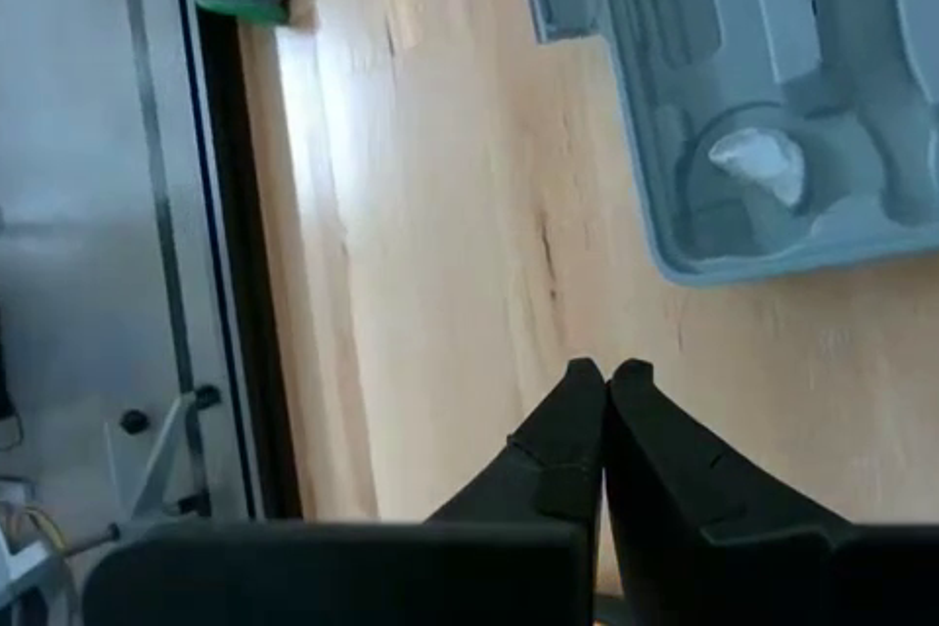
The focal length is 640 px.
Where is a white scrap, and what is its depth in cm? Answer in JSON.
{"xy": [758, 155], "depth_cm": 18.2}
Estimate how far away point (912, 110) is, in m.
0.163
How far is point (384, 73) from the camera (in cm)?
27.3
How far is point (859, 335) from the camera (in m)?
0.187
